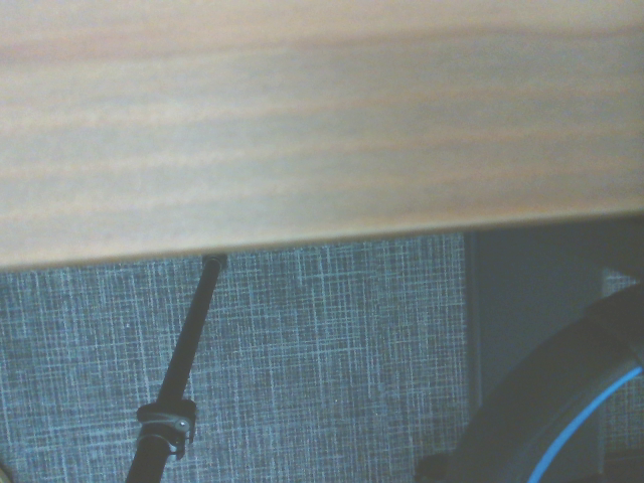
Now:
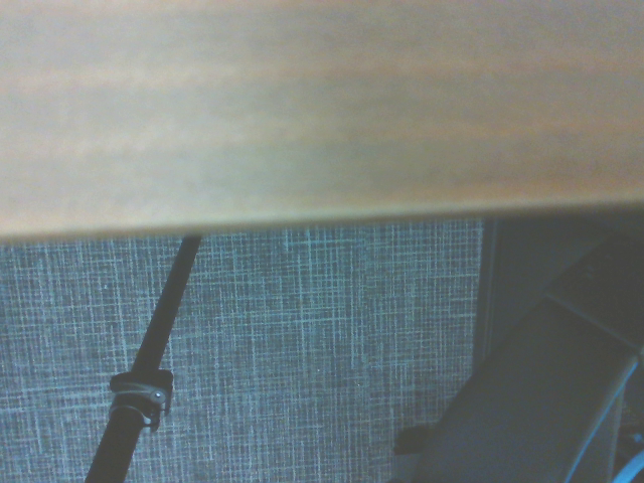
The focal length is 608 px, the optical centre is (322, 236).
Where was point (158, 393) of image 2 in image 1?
[182, 422]
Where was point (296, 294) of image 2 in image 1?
[311, 326]
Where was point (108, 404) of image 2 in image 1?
[132, 439]
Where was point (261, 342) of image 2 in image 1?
[279, 374]
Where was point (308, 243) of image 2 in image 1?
[321, 276]
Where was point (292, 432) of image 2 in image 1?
[312, 463]
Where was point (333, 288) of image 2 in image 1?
[347, 319]
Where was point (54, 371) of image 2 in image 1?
[80, 409]
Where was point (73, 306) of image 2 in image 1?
[97, 345]
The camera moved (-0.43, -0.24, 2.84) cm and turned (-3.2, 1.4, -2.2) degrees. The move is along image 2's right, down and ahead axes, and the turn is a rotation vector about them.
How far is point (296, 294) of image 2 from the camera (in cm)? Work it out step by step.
Match in image 1: (311, 326)
Lens distortion: small
With the camera's turn undone = (311, 326) rotated by (3.2, -1.4, 2.2) degrees = (293, 291)
Parallax in x = 293 − 296 = -3 px, too small to triangulate
Depth ≈ 82.8 cm
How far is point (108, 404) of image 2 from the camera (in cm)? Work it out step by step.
Match in image 1: (132, 439)
Lens distortion: small
With the camera's turn undone = (132, 439) rotated by (3.2, -1.4, 2.2) degrees = (112, 396)
Parallax in y = 396 − 404 = -8 px, too small to triangulate
Depth ≈ 84.2 cm
